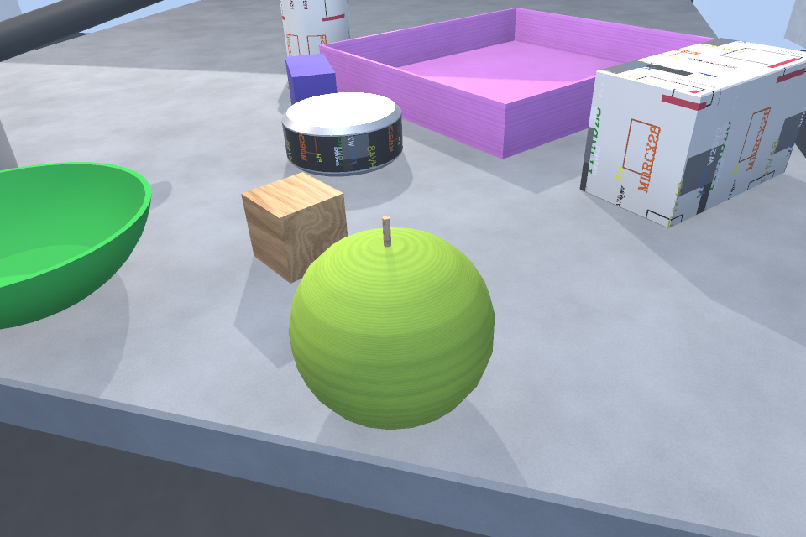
[INFO] the tray at (496, 70) camera range: 0.601m
[INFO] the point at (3, 363) camera range: 0.250m
[INFO] the point at (483, 149) camera range: 0.428m
[INFO] the box at (693, 127) camera range: 0.293m
